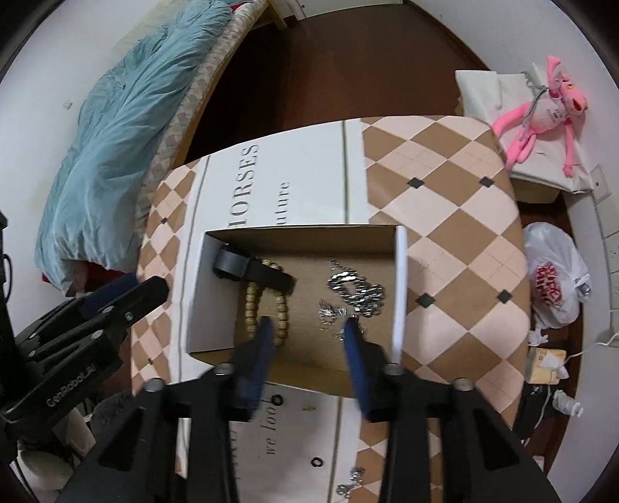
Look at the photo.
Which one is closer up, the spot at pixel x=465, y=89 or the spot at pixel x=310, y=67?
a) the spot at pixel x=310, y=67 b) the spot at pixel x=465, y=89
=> b) the spot at pixel x=465, y=89
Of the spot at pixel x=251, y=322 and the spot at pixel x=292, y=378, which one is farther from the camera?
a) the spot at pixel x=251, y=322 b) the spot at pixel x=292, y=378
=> a) the spot at pixel x=251, y=322
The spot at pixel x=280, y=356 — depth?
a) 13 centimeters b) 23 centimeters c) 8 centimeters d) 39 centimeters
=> b) 23 centimeters
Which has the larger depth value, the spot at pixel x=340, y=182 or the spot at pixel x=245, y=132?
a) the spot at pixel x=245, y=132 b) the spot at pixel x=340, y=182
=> a) the spot at pixel x=245, y=132
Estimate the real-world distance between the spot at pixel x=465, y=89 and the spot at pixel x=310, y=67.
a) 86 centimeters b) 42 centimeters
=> a) 86 centimeters
